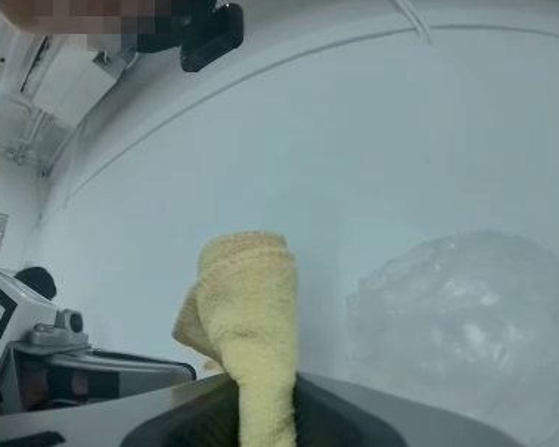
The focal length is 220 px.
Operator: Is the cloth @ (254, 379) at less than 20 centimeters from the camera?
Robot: Yes
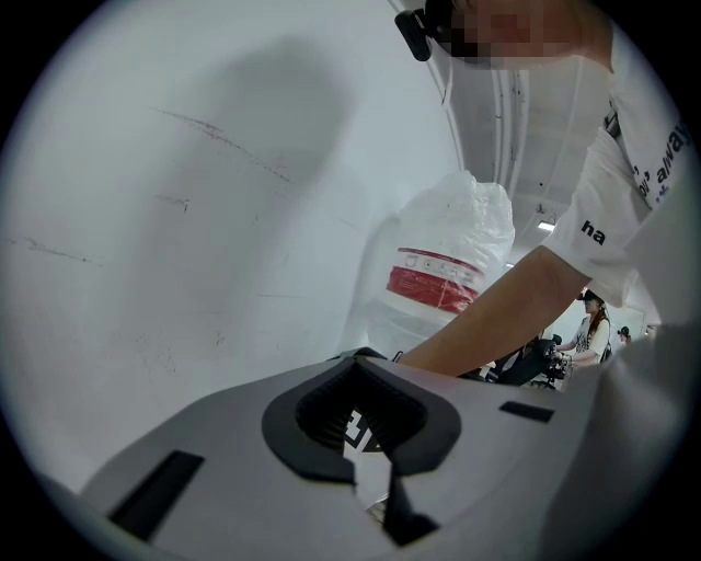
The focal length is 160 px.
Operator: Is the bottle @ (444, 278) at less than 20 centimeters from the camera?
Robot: No
